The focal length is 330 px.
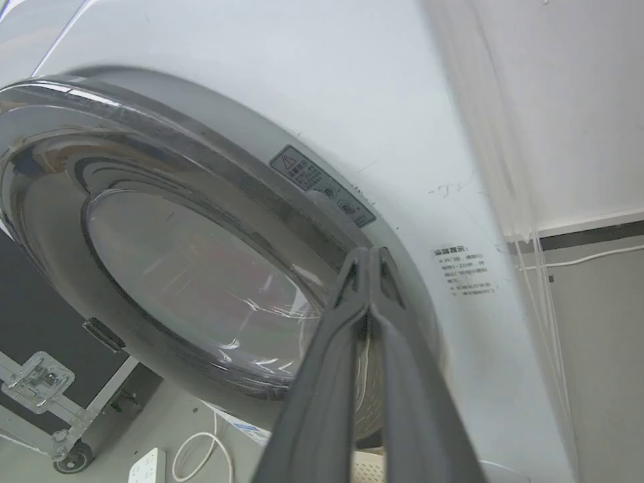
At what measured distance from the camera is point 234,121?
191mm

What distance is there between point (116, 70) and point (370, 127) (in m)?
0.171

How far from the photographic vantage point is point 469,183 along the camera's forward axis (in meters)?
0.170

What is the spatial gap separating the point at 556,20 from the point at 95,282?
781mm

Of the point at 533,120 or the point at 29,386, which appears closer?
the point at 533,120

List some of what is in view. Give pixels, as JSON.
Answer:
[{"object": "door", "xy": [34, 175]}]

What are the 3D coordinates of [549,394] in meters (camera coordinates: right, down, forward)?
(0.192, 0.131, 0.258)

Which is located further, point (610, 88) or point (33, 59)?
point (610, 88)

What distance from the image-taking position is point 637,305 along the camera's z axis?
1.832 feet

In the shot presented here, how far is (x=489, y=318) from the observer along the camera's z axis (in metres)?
0.227

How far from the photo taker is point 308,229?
17.1 centimetres

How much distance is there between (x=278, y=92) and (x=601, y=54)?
24.76 inches

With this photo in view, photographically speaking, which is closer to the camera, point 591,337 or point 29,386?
point 591,337

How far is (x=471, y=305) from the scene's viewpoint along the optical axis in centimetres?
22.6

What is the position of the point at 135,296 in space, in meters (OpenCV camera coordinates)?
(-0.235, 0.069, 0.447)

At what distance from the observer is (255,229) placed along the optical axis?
0.179 meters

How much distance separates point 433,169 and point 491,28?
538 millimetres

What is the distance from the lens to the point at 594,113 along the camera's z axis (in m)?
0.546
